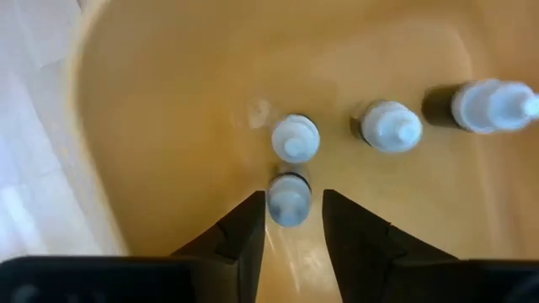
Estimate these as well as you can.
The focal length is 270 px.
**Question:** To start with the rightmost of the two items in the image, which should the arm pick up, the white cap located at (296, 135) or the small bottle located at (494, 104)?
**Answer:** the small bottle

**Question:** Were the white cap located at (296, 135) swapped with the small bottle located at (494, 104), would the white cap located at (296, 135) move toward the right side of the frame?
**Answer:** yes

